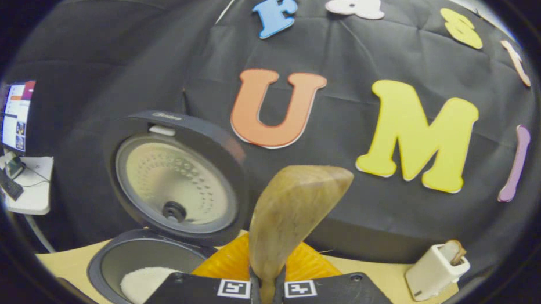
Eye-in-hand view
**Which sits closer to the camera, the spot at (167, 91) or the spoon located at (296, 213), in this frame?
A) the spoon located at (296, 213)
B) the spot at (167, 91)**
A

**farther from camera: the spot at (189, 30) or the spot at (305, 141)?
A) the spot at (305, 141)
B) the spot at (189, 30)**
B

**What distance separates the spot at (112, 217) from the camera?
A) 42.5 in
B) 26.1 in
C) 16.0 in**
B

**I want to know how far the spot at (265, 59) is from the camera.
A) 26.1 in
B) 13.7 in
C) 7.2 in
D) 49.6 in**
A

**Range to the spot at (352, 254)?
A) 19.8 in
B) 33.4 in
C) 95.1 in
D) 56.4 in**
A

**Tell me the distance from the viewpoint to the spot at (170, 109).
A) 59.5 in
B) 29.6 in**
B

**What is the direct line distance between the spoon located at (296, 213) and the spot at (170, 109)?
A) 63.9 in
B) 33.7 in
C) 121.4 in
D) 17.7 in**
B

